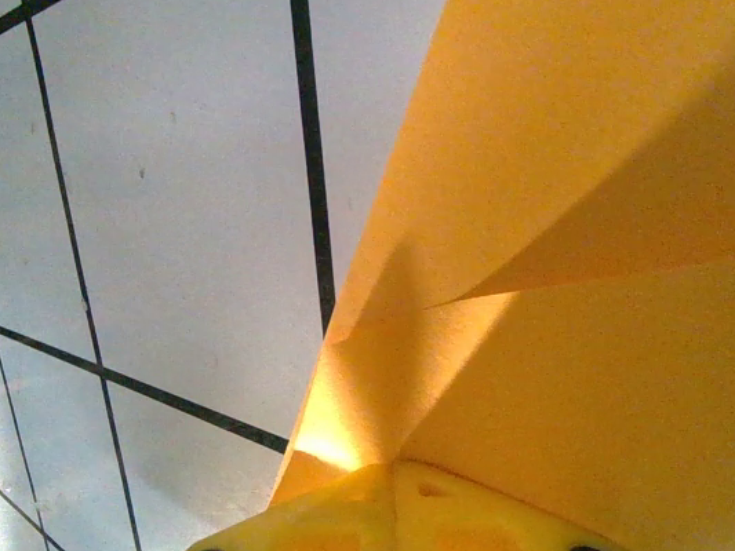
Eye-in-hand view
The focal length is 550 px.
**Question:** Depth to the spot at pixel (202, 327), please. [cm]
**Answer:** The camera is 12.2 centimetres from the spot at pixel (202, 327).

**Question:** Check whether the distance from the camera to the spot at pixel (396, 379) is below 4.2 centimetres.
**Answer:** no

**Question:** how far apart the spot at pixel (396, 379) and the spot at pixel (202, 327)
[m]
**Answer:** About 0.059 metres.

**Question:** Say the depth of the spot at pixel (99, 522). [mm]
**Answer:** I'd estimate 197 millimetres.

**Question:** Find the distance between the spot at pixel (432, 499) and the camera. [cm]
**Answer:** Somewhere near 7.4 centimetres.

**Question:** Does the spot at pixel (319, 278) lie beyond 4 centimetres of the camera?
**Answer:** yes

